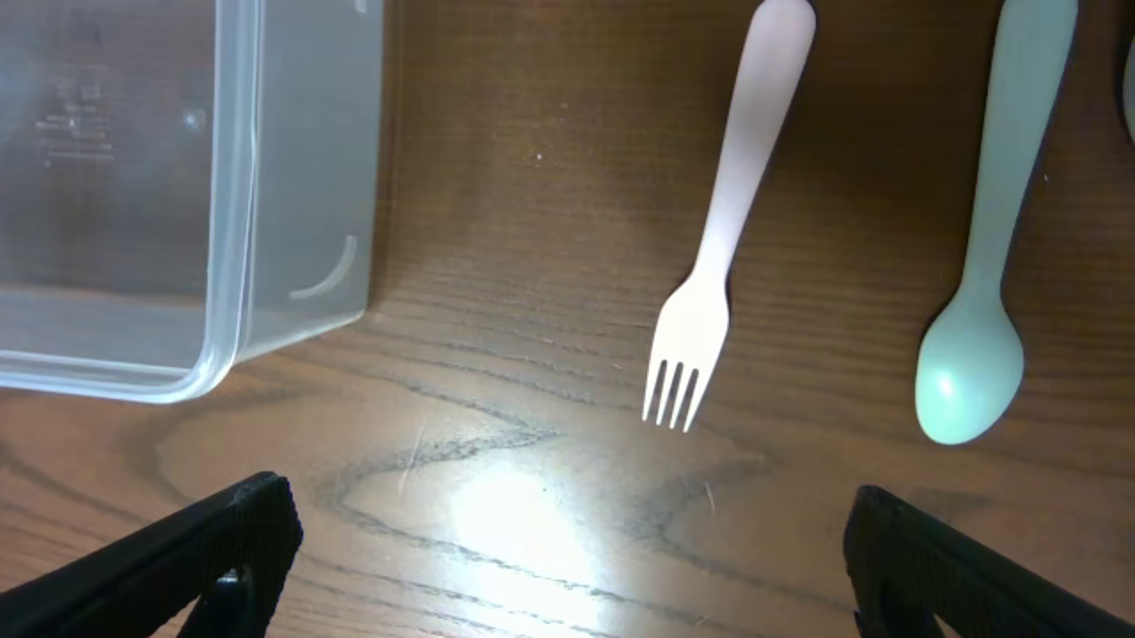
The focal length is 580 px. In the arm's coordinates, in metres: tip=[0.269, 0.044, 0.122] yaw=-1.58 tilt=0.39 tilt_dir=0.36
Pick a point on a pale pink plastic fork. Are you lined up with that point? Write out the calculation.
Pale pink plastic fork: at (692, 328)
Going straight down, the gripper lands at: (614, 382)
Error right in the image: about 0.030 m
Error up in the image: about 0.022 m
Image right, in the arm's axes = (cos(yaw), sin(yaw)) = (cos(-1.58), sin(-1.58)) = (-0.009, -1.000)
Image up, in the arm's axes = (-sin(yaw), cos(yaw)) = (1.000, -0.009)
Move = error right * image right + error up * image up = 0.030 * (-0.009, -1.000) + 0.022 * (1.000, -0.009) = (0.022, -0.030) m
Goal = tip + move = (0.269, 0.044) + (0.022, -0.030) = (0.291, 0.014) m
Distance to move = sqrt(0.022^2 + (-0.030)^2) = 0.037 m
Lined up (within 0.02 m)? 0.037 >= 0.02, so no
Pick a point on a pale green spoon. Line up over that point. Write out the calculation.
Pale green spoon: at (970, 355)
Going straight down, the gripper lands at: (614, 382)
Error right in the image: about 0.125 m
Error up in the image: about 0.015 m
Image right, in the arm's axes = (cos(yaw), sin(yaw)) = (cos(-1.58), sin(-1.58)) = (-0.009, -1.000)
Image up, in the arm's axes = (-sin(yaw), cos(yaw)) = (1.000, -0.009)
Move = error right * image right + error up * image up = 0.125 * (-0.009, -1.000) + 0.015 * (1.000, -0.009) = (0.014, -0.125) m
Goal = tip + move = (0.269, 0.044) + (0.014, -0.125) = (0.283, -0.081) m
Distance to move = sqrt(0.014^2 + (-0.125)^2) = 0.126 m
Already lined up (within 0.02 m)? 0.126 >= 0.02, so no
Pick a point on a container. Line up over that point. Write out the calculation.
Container: at (190, 105)
Going straight down, the gripper lands at: (614, 382)
Error right in the image: about -0.179 m
Error up in the image: about 0.113 m
Image right, in the arm's axes = (cos(yaw), sin(yaw)) = (cos(-1.58), sin(-1.58)) = (-0.009, -1.000)
Image up, in the arm's axes = (-sin(yaw), cos(yaw)) = (1.000, -0.009)
Move = error right * image right + error up * image up = -0.179 * (-0.009, -1.000) + 0.113 * (1.000, -0.009) = (0.115, 0.178) m
Goal = tip + move = (0.269, 0.044) + (0.115, 0.178) = (0.384, 0.222) m
Distance to move = sqrt(0.115^2 + 0.178^2) = 0.212 m
Already lined up (within 0.02 m)? 0.212 >= 0.02, so no
